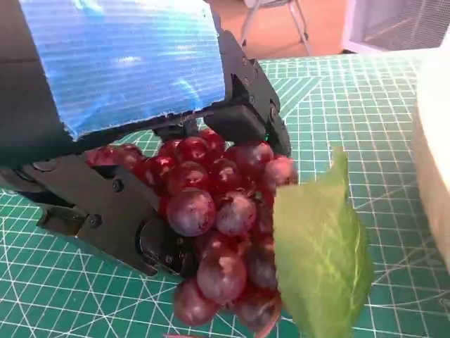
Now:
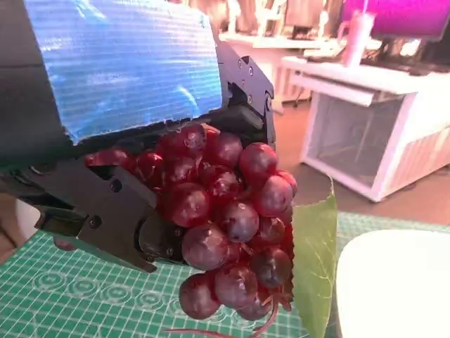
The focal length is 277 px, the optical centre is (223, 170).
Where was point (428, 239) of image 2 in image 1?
out of view
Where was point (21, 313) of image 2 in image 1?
out of view
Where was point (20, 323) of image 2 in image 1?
out of view
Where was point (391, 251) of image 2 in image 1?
out of view
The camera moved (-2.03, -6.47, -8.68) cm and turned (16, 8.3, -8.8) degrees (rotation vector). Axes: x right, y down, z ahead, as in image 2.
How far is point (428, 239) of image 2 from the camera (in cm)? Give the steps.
Same point in image 1: out of view, so can't triangulate
Depth ≈ 26.7 cm
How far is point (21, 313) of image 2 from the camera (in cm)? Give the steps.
Same point in image 1: out of view, so can't triangulate
Depth ≈ 23.2 cm
